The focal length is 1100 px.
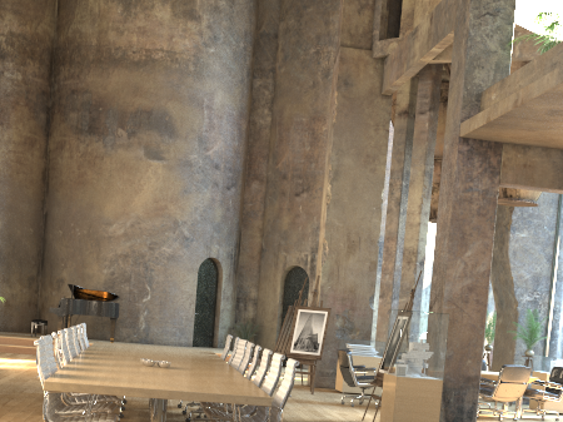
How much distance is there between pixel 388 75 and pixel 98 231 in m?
9.50

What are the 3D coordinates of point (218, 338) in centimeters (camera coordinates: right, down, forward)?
(-163, 327, 2837)

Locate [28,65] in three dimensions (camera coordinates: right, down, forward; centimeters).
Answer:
(-612, -342, 2829)

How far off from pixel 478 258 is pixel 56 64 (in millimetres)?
17185

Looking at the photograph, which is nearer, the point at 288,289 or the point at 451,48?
the point at 451,48

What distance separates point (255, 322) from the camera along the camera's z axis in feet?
96.6

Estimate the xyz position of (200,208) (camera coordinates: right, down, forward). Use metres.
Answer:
(-1.99, -0.03, 27.95)

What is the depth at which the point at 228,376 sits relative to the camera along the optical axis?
32.7 ft

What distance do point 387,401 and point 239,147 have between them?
1610cm

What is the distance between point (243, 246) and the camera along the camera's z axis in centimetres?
2959

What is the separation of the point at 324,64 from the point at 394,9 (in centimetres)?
568

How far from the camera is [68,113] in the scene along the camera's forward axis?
2831cm

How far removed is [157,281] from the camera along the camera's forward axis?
89.6 feet

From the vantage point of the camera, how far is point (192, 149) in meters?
27.9

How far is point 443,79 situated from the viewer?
74.9ft

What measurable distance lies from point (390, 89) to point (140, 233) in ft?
28.7

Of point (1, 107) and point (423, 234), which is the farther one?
point (1, 107)

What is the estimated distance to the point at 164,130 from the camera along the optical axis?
27.6 m

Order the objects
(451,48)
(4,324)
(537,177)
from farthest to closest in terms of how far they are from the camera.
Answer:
(4,324)
(451,48)
(537,177)

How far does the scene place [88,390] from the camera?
7731mm

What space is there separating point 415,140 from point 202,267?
29.4ft

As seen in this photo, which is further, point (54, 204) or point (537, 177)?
point (54, 204)

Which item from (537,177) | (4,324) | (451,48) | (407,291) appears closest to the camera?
(537,177)
